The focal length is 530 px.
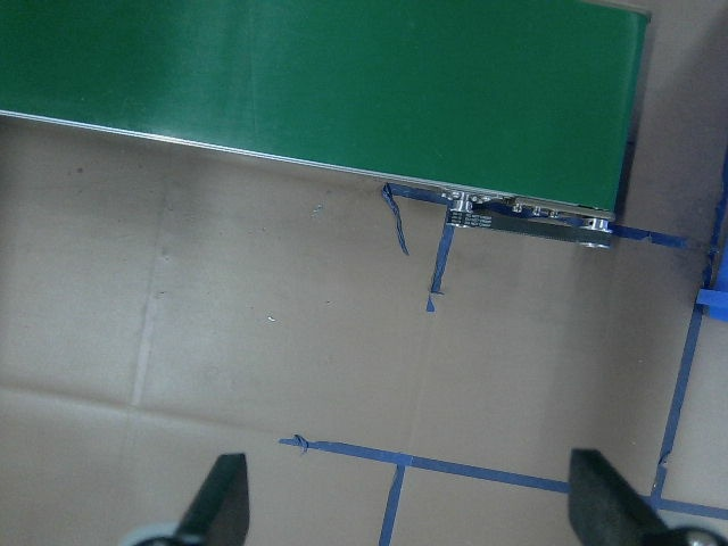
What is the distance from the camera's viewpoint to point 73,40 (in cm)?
39.5

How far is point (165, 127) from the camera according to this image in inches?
15.64

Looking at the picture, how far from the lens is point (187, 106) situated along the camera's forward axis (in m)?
0.40

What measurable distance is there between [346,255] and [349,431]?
0.529 feet

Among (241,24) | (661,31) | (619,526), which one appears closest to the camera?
(619,526)

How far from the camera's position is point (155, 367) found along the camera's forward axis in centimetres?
47.9

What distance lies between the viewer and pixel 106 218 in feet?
1.54

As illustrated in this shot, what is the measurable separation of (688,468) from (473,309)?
25.1cm

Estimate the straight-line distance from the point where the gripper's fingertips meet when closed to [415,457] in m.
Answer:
0.35

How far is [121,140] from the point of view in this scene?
0.47 meters

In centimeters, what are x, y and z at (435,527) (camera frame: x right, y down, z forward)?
(6.4, 23.5, 49.0)

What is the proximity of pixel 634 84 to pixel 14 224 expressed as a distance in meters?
0.53

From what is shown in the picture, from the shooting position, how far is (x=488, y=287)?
0.48 meters

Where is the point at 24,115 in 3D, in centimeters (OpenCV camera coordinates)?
(-25.7, -11.9, 39.5)

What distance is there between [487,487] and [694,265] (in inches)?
10.89

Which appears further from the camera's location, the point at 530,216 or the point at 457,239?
the point at 457,239

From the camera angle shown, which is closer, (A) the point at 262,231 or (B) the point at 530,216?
(B) the point at 530,216

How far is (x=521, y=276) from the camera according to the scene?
477 mm

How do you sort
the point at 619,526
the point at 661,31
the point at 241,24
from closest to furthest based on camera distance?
the point at 619,526, the point at 241,24, the point at 661,31

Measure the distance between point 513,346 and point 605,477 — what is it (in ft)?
1.19

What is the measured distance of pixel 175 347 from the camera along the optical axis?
478 millimetres

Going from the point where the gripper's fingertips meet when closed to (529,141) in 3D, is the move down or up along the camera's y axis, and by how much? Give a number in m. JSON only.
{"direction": "up", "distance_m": 0.157}

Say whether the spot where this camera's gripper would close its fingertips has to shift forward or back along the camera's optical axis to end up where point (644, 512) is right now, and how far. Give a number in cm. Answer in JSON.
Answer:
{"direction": "back", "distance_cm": 4.9}

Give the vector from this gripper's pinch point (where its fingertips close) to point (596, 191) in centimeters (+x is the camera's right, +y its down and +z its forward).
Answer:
(16.3, -12.0, 24.2)

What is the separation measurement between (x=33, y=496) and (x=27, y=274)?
20.5 centimetres

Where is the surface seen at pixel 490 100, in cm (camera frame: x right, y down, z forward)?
(9.4, -13.0, 39.9)

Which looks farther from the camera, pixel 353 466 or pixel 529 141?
pixel 353 466
